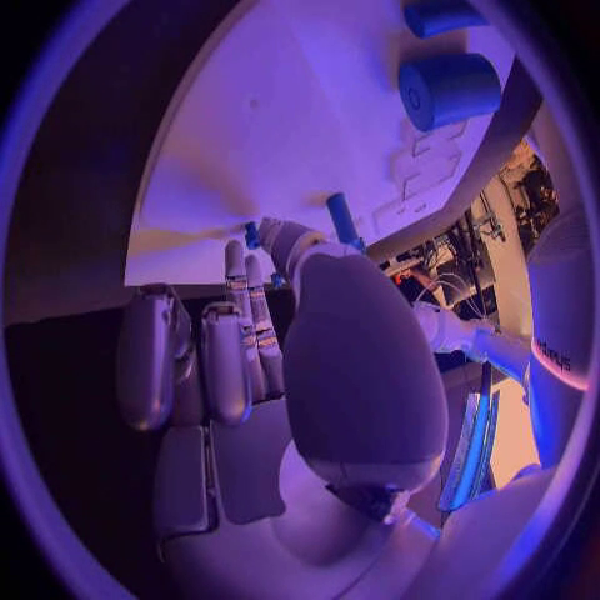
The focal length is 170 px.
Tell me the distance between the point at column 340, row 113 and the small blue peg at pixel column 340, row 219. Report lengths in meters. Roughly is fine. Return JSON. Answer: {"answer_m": 0.06}
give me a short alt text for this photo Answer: a robot hand reaches toward small blue parts on a pale board under purple light.
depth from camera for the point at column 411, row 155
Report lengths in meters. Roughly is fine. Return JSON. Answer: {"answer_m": 0.10}
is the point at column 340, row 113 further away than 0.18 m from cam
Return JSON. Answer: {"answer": false}
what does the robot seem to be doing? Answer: handling a small blue piece at the board
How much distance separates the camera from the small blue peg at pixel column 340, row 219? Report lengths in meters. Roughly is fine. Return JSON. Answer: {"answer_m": 0.12}
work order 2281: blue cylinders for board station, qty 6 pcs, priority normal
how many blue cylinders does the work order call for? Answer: 6 pcs
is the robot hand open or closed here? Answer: partly open
